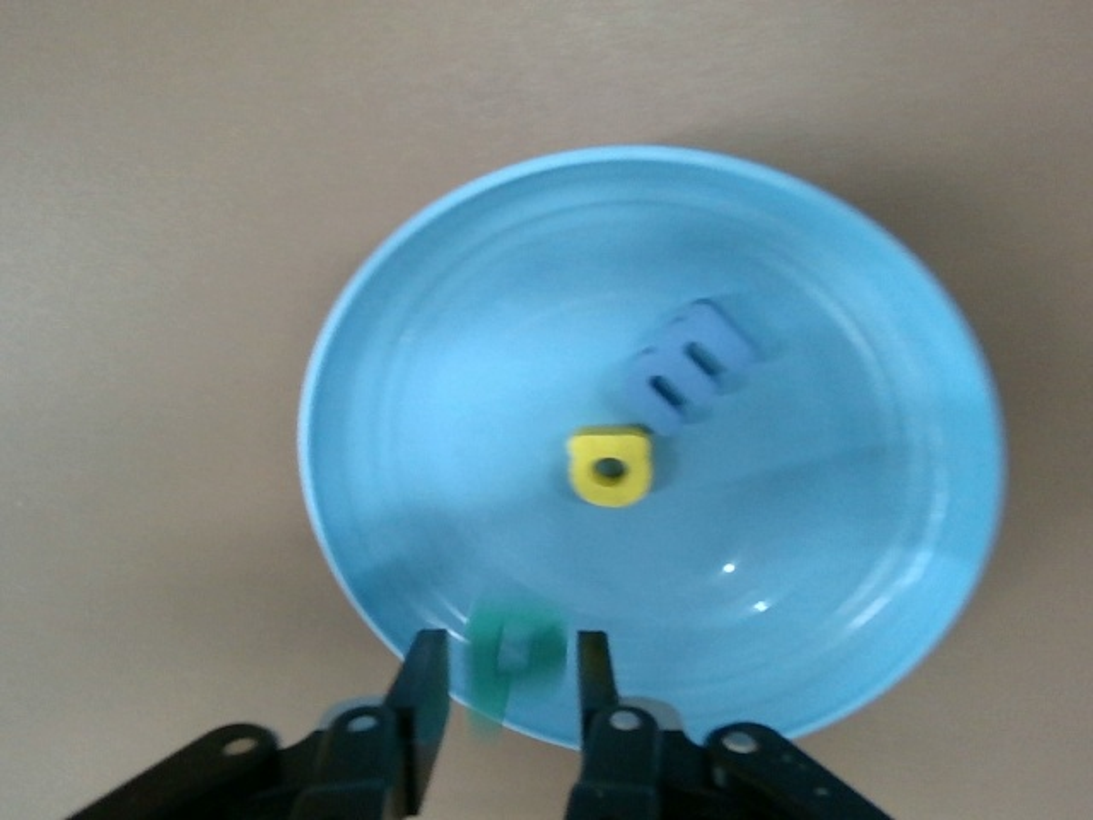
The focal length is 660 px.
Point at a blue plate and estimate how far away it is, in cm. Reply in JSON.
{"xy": [803, 550], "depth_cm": 20.5}
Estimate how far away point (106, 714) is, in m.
0.31
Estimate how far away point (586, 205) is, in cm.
16.8
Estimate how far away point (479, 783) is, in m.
0.28
